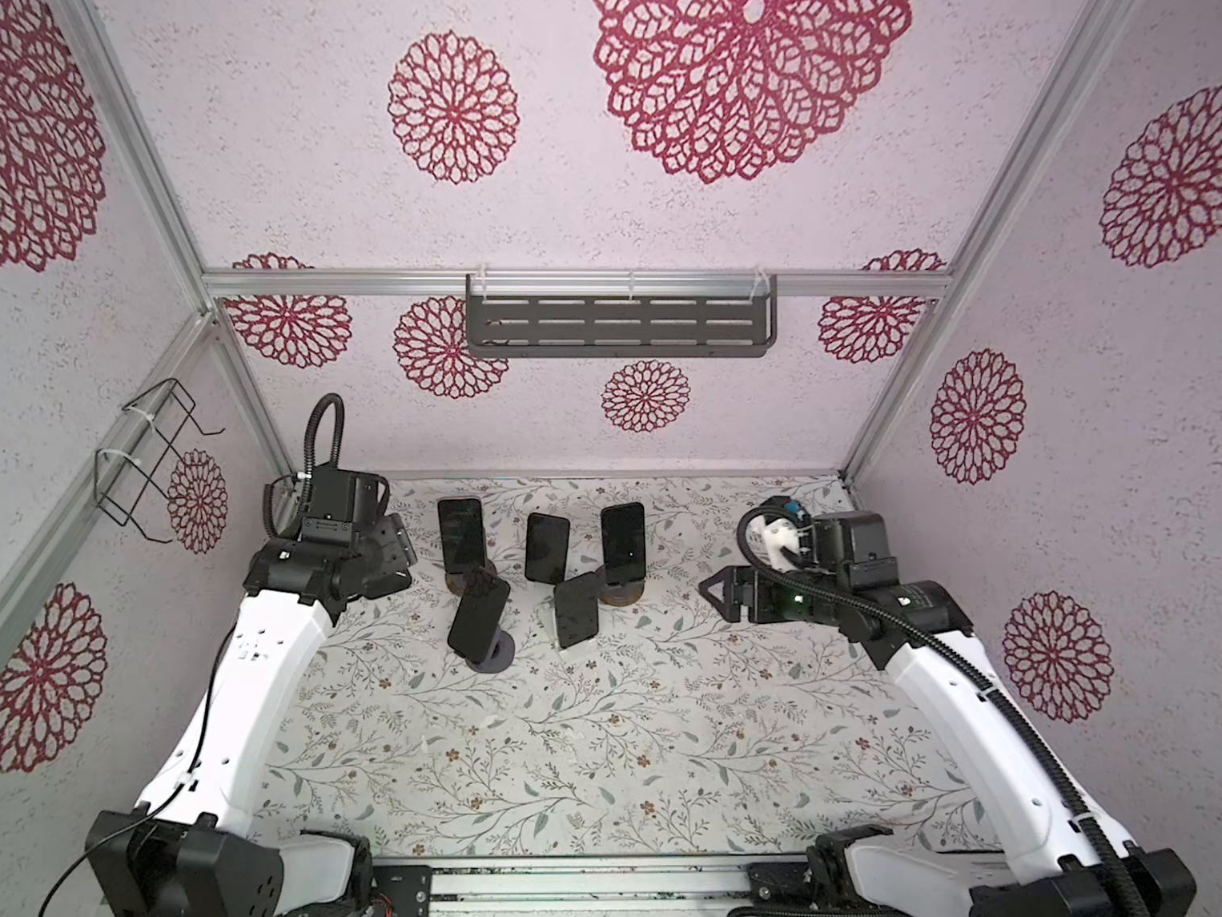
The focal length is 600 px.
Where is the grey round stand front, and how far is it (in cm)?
(501, 651), 98.4 cm
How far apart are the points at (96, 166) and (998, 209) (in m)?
1.216
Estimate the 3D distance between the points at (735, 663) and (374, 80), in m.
0.972
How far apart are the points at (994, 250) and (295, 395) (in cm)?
118.2
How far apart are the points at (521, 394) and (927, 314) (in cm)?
70.6
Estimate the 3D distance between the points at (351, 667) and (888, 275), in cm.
107.2
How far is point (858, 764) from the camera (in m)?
0.867
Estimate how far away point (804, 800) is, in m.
0.834
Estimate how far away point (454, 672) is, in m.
0.959
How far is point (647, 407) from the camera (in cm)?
117.6
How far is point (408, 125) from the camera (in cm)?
79.7
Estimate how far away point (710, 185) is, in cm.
85.9
